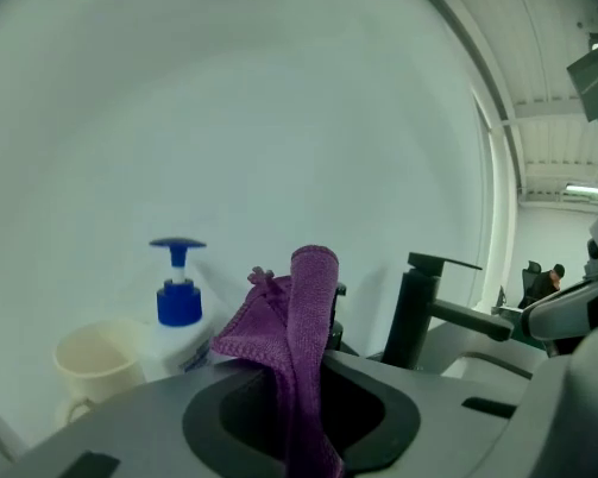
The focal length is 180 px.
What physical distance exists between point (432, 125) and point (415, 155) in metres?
0.141

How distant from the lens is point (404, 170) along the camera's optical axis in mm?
284

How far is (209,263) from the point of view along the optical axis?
0.156 m

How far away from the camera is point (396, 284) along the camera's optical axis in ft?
0.952

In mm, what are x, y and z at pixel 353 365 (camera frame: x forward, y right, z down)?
(75, 28, 62)

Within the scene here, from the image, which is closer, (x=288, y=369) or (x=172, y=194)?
(x=288, y=369)

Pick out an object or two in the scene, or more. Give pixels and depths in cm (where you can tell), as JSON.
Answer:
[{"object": "purple cloth", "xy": [309, 350], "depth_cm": 7.6}, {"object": "cream mug", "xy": [98, 364]}, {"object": "white soap dispenser", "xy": [180, 301], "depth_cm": 9.4}]

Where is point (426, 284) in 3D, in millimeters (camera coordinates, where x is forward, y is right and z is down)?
(200, 164, 55)

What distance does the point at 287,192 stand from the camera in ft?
0.621

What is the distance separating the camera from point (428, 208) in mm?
328

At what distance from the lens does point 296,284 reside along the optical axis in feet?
0.308

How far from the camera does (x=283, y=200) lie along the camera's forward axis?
188mm

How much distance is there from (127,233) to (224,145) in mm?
120

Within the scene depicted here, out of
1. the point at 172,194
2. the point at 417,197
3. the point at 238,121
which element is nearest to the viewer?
the point at 172,194

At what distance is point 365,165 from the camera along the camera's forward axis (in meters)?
0.240

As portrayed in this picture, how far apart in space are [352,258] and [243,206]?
155 mm

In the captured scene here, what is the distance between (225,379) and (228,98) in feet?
0.755

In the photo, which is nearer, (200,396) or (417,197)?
(200,396)
